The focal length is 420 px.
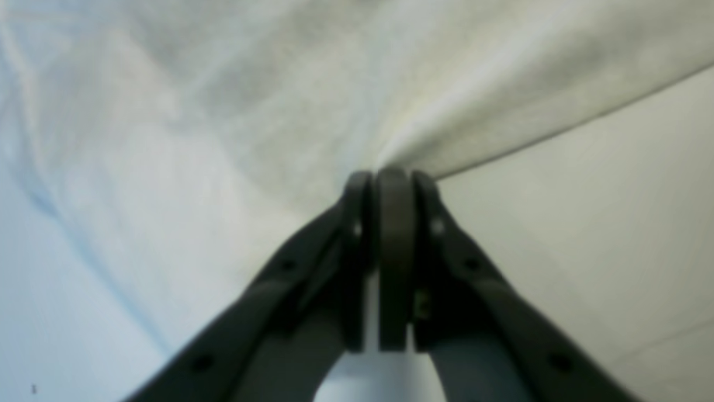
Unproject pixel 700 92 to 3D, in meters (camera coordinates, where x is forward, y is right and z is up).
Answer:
(0.092, 0.078, 0.025)

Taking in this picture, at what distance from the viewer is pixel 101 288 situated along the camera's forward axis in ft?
0.508

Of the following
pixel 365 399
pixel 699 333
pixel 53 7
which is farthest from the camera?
pixel 53 7

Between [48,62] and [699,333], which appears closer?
[699,333]

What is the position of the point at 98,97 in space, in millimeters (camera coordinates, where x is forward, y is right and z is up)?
(154, -89, 36)

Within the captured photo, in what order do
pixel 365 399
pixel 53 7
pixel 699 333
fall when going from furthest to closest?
pixel 53 7, pixel 365 399, pixel 699 333

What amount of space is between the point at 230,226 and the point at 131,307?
0.049 meters

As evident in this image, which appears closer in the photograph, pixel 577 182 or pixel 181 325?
pixel 577 182

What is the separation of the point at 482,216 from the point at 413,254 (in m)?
0.027

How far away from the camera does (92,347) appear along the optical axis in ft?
0.516

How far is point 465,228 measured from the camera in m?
0.110

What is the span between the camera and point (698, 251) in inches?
3.59

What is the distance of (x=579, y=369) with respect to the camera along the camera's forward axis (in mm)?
57

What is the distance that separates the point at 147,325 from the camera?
0.149 metres

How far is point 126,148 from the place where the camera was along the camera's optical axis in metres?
0.150

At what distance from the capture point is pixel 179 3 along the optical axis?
141mm

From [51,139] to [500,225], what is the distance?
16.0 cm

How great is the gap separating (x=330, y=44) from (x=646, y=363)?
11.9 cm

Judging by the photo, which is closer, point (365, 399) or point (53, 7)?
point (365, 399)

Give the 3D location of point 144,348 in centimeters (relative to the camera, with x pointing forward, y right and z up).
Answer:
(14.9, -7.4, -5.2)

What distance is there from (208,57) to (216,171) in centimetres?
3.6

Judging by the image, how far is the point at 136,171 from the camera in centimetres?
14.9
